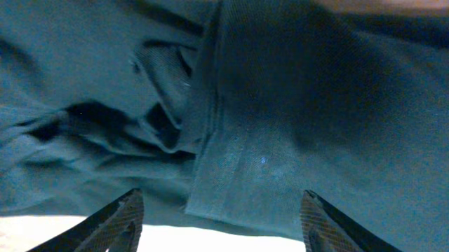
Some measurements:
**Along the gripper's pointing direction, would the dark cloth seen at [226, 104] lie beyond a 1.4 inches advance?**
Yep

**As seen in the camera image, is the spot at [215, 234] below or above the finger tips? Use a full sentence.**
The spot at [215, 234] appears below the finger tips in the camera image.

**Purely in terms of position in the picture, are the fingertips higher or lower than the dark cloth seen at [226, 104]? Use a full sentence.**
In the picture, the fingertips appear lower than the dark cloth seen at [226, 104].

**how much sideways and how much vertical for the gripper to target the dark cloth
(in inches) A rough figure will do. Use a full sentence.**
Move 0 inches to the right and 1 inch up to align with the dark cloth.

